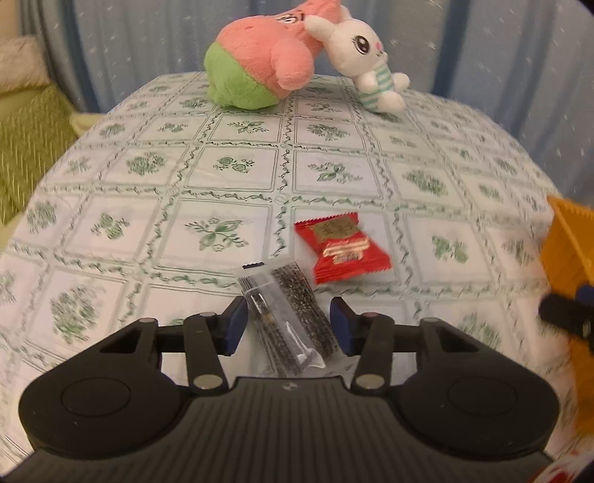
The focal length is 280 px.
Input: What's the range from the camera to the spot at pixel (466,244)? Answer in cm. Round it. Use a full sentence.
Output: The z-distance from the camera to the spot at pixel (466,244) is 22 cm.
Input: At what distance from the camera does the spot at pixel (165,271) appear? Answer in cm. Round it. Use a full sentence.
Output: The estimated depth of the spot at pixel (165,271) from the camera is 19 cm.
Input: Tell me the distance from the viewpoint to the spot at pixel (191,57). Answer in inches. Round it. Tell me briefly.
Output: The spot at pixel (191,57) sits 26 in from the camera.
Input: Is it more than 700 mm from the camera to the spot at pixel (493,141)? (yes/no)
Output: no
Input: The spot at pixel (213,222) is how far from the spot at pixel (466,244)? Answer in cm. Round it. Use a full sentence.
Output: The estimated distance from the spot at pixel (213,222) to the spot at pixel (466,244) is 23 cm.
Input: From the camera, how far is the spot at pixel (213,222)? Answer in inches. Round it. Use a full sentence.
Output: The spot at pixel (213,222) lies at roughly 9 in from the camera.
